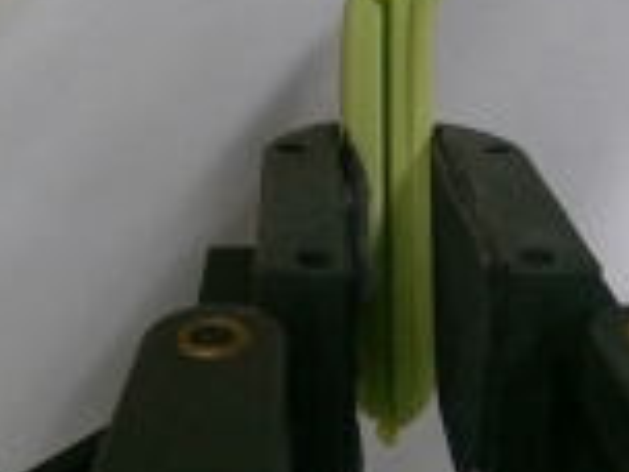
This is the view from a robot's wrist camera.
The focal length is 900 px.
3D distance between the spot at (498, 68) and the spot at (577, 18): 1.7cm.
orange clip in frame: Nope.
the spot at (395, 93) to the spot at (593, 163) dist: 6.5cm.
